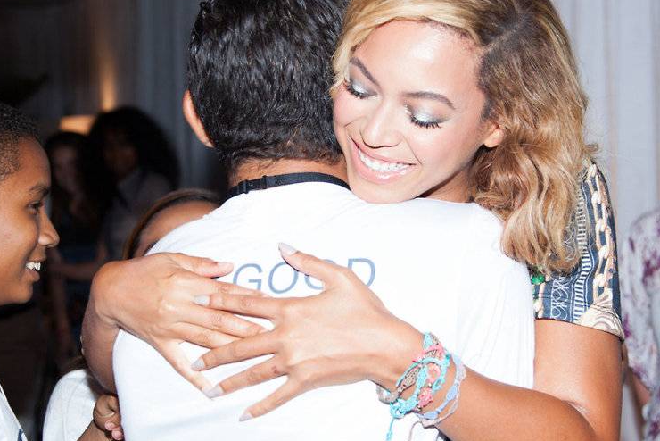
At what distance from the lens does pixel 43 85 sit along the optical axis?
1146 cm

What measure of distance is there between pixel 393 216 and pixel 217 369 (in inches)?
11.6

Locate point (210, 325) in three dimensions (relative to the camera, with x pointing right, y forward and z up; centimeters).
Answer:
(-15, 129, -13)

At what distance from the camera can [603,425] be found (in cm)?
138

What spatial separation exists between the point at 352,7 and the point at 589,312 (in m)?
0.54

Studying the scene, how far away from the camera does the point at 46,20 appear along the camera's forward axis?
37.2 feet

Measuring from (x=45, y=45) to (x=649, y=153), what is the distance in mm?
8931

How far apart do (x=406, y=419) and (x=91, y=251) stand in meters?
4.41

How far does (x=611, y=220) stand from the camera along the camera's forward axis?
62.8 inches

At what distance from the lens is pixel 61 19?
11103 mm

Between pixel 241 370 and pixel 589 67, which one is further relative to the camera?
pixel 589 67

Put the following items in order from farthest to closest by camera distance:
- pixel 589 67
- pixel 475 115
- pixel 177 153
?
pixel 177 153 > pixel 589 67 > pixel 475 115

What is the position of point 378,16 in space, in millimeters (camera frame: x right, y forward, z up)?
(66, 1389, 277)

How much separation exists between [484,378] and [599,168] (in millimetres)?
548

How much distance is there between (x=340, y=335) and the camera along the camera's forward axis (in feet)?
4.01

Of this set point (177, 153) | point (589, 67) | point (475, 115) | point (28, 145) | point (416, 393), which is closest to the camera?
point (416, 393)

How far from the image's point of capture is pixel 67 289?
18.0ft

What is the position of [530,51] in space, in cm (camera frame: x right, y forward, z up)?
(30, 150, 25)

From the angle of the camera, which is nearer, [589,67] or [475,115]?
[475,115]

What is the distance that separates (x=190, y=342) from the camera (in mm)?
1329

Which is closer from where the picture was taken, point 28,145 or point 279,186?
point 279,186

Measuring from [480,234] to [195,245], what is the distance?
0.37 metres

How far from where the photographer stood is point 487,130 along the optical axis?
1536 mm
